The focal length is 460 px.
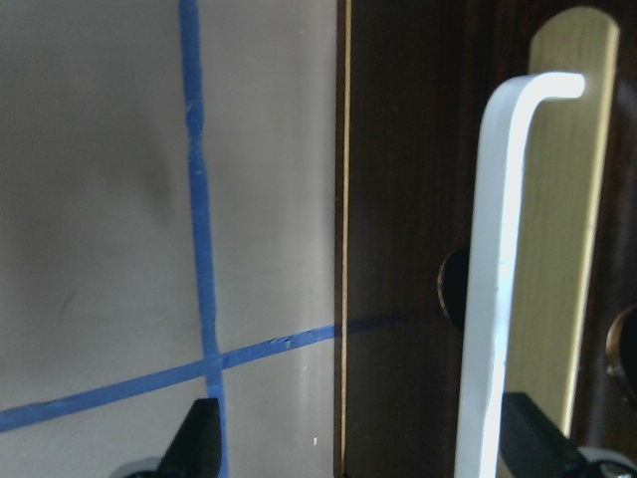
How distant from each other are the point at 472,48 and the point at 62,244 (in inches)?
8.18

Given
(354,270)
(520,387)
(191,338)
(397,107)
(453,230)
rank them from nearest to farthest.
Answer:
(520,387)
(453,230)
(397,107)
(191,338)
(354,270)

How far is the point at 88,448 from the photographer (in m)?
0.247

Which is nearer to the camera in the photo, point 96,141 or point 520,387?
point 520,387

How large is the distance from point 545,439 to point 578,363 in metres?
0.050

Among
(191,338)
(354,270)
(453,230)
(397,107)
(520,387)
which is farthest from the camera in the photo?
(354,270)

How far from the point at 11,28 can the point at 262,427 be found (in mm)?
255

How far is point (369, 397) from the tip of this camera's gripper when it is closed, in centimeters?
13.3

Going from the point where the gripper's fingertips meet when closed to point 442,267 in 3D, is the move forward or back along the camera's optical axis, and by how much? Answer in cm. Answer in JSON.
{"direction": "forward", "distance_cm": 5.7}

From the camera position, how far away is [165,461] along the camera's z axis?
112mm

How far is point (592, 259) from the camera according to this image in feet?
0.485

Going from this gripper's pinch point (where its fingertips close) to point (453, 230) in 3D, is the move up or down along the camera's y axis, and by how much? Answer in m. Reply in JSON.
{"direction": "up", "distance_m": 0.062}

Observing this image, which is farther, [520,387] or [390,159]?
[390,159]

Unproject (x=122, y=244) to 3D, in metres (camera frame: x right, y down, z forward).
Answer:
(-0.103, 0.002, 0.239)

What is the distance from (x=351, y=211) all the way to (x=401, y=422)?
0.411 feet

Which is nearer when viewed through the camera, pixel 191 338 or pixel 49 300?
pixel 49 300

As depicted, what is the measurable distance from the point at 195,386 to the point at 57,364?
0.075 m

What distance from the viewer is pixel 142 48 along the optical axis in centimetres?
22.8

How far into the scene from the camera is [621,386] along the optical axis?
151 mm

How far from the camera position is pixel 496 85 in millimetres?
181

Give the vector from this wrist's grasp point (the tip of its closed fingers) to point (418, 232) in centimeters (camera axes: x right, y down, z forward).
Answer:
(3.6, -6.2, 7.0)

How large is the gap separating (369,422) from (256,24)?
24.5 cm

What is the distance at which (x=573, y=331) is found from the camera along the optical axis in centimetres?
15.4

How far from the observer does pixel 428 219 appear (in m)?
0.223

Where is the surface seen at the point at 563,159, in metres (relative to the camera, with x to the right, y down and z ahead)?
(0.079, -0.027, 0.151)

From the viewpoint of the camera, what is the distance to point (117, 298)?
0.242 metres

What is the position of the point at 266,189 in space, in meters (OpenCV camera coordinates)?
(-0.033, -0.030, 0.273)
